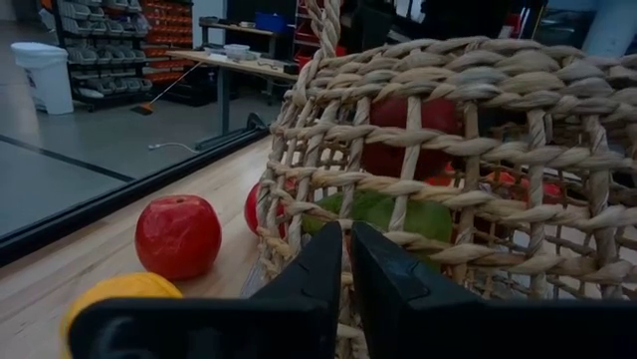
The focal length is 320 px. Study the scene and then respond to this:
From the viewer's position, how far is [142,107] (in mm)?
3322

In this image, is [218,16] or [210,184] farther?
[218,16]

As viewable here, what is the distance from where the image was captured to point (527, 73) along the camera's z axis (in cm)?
10.1

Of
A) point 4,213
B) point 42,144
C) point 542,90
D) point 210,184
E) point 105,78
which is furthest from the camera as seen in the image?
point 105,78

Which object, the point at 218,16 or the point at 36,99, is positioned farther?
the point at 218,16

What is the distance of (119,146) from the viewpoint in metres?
2.482

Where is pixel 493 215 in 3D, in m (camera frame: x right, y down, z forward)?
(0.055, 0.011, 0.102)

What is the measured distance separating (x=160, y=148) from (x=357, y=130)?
277.2 cm

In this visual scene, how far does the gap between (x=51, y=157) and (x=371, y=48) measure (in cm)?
272.8

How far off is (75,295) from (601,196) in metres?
0.369

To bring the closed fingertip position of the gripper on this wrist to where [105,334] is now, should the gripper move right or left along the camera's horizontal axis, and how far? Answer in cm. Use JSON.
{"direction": "left", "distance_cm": 3.3}

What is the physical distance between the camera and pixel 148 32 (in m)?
3.477

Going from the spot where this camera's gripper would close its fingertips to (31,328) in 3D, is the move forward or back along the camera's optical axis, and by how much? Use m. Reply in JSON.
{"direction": "forward", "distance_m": 0.140}

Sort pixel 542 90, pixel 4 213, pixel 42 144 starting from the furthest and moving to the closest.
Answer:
pixel 42 144, pixel 4 213, pixel 542 90

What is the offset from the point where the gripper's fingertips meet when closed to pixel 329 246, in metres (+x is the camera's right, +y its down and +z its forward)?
(-0.008, -0.003, -0.026)

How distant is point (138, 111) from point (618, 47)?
16.946 feet

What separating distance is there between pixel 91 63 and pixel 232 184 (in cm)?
343.8

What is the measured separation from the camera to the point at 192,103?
3819 millimetres

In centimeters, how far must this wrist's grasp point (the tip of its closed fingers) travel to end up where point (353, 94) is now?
5.3

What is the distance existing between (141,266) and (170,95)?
395.8 cm

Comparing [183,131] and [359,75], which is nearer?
[359,75]

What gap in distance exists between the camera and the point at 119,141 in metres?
2.588

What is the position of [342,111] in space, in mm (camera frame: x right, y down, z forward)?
(9, -29, 130)

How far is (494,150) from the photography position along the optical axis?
0.102m

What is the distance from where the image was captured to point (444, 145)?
106 mm

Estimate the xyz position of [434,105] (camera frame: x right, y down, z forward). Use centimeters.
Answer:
(4.1, -2.8, 11.7)

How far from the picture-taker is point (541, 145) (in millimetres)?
100
